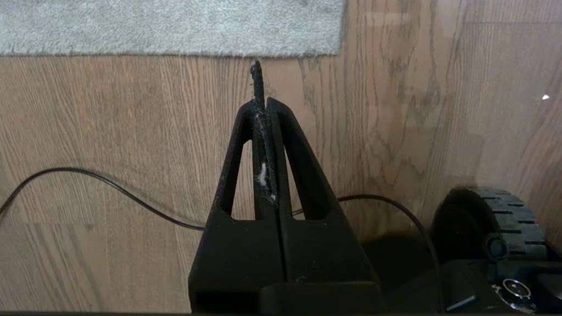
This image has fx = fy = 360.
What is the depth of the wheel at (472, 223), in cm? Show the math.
Real size ~ 13.7 cm
Endpoints: (432, 225), (536, 222)
Size in the image = sqrt((536 - 432)**2 + (225 - 222)**2) = 104 px
Distance = focal length * real size / size in the image = 360 * 13.7 / 104 = 47.4 cm
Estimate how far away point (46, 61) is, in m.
0.47
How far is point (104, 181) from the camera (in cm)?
53.9
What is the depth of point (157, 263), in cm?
60.3
